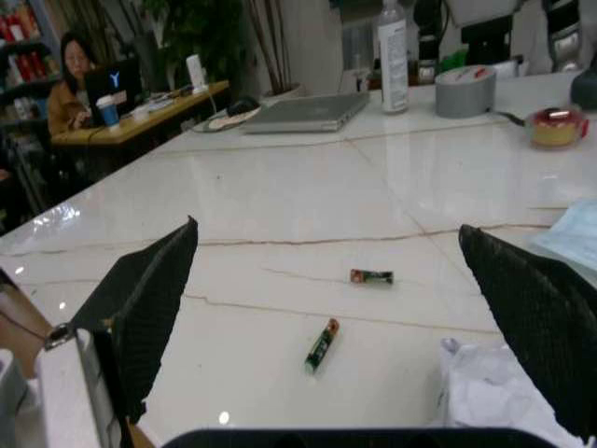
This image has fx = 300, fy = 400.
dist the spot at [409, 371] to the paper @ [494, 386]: 81 mm.
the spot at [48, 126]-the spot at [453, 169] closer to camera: The spot at [453, 169].
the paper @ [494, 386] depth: 155 mm.
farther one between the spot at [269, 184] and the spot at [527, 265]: The spot at [269, 184].
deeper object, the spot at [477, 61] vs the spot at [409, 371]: The spot at [477, 61].
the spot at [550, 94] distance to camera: 523 mm.
